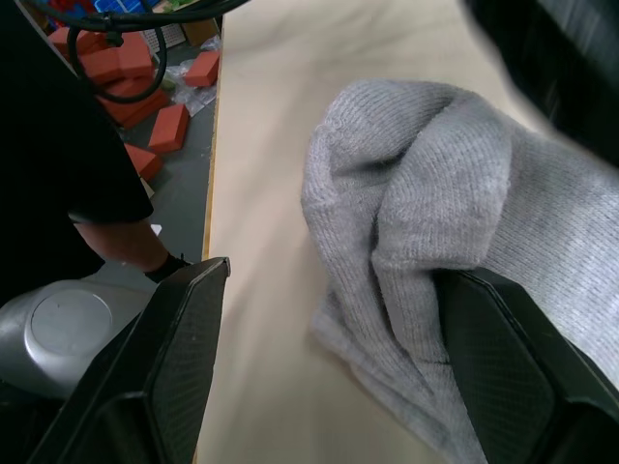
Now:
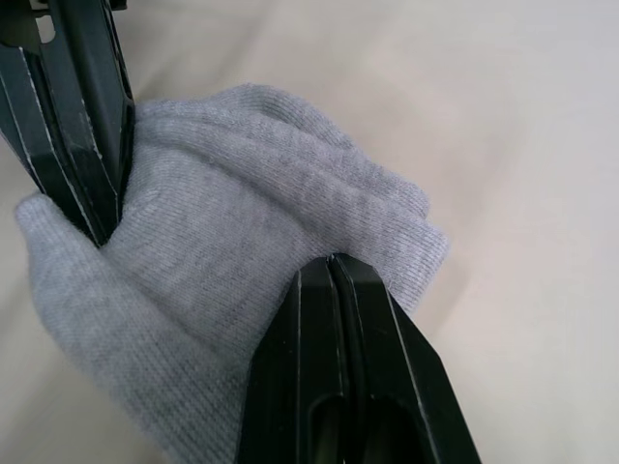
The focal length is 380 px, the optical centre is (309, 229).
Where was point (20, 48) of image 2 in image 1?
moved
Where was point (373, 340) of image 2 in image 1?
on the gripper
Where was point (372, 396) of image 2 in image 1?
on the gripper
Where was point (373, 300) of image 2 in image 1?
on the gripper
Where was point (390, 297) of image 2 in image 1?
on the gripper
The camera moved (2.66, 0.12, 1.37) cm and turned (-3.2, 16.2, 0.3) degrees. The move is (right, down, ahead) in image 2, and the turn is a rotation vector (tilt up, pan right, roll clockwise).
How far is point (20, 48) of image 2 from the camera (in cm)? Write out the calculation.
Match in image 1: it moved, so can't triangulate
Depth ≈ 8.8 cm
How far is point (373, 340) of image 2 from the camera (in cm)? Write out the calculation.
Match in image 1: it moves with the camera, so can't triangulate
Depth ≈ 6.2 cm
